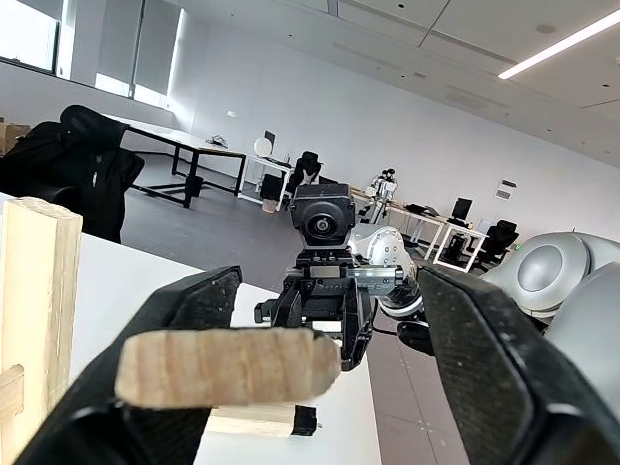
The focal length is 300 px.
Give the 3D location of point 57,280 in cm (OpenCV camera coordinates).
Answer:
(-14.6, 2.8, 17.8)

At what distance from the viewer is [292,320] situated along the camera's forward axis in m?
0.208

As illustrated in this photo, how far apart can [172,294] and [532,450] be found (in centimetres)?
7.6

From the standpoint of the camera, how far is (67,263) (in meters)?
0.183

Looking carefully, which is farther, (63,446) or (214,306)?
(214,306)

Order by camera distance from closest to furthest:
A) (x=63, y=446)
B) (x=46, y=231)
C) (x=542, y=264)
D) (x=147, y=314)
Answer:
(x=63, y=446) < (x=147, y=314) < (x=46, y=231) < (x=542, y=264)

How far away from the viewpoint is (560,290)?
23.6cm

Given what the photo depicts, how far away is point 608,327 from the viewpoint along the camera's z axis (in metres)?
0.174

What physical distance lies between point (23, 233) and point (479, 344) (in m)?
0.222

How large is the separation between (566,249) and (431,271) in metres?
0.233

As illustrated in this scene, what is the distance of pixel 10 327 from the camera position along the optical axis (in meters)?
0.177

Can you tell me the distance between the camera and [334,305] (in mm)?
249

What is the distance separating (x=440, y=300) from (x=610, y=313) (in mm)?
182

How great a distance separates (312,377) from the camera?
6.0 cm

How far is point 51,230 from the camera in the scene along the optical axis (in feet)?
0.557

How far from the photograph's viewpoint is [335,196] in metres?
0.246

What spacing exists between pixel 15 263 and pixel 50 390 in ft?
0.271

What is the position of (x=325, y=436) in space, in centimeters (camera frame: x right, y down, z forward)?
(1.9, 25.7, 36.4)

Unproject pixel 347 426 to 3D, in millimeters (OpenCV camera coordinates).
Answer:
(50, 260, 389)

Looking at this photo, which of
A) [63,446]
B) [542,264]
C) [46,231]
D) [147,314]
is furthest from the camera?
[542,264]

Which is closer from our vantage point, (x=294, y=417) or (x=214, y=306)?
(x=214, y=306)

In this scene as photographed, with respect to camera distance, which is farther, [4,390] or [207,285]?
[4,390]

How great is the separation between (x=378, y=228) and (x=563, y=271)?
16.1cm
